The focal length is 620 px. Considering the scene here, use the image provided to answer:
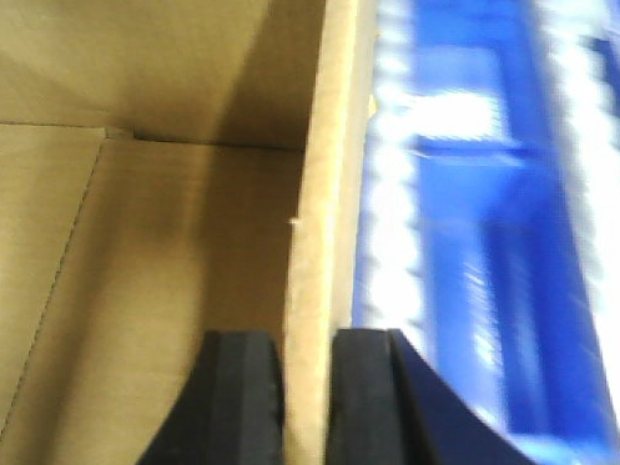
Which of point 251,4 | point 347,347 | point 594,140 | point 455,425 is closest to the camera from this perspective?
point 455,425

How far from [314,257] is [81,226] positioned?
26.4 centimetres

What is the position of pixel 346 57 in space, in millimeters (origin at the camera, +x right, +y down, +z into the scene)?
(8, -38, 134)

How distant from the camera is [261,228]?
1.089 feet

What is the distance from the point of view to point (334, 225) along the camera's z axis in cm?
11.9

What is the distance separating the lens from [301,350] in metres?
0.108

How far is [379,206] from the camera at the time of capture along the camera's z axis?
1.510 ft

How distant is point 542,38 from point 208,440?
0.555 metres

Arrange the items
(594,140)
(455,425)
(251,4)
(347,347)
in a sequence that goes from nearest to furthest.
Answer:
(455,425) → (347,347) → (251,4) → (594,140)

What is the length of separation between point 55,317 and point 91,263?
3.2 centimetres

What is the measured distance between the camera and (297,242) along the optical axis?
0.119 m

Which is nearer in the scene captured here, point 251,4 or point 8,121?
point 251,4

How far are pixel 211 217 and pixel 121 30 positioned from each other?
108 mm

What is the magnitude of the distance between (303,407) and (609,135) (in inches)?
17.82

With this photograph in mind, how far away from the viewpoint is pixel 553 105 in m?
0.516

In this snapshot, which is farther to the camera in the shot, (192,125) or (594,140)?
(594,140)

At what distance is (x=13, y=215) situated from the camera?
34.0 cm

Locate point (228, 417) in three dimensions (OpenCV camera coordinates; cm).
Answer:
(-1.1, 2.6, 8.8)

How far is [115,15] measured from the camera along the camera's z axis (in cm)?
26.9

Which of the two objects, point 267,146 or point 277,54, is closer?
point 277,54

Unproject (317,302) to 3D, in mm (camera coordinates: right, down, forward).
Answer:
(1, 13, 112)

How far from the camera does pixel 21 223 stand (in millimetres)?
338

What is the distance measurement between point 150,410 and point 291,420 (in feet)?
0.670
